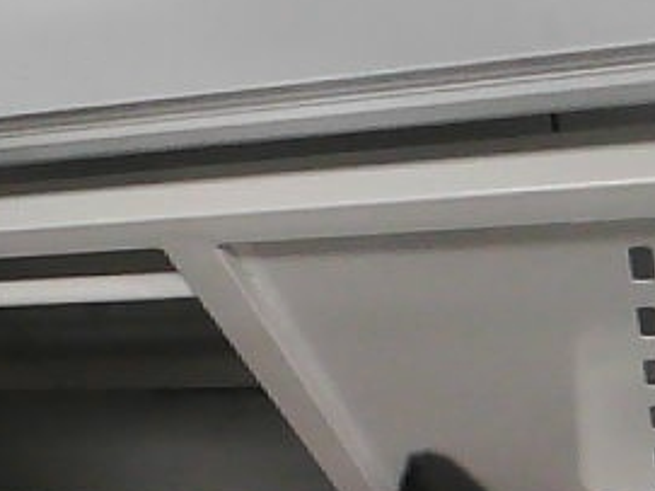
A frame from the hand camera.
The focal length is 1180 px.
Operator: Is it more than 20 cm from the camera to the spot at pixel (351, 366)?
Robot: yes
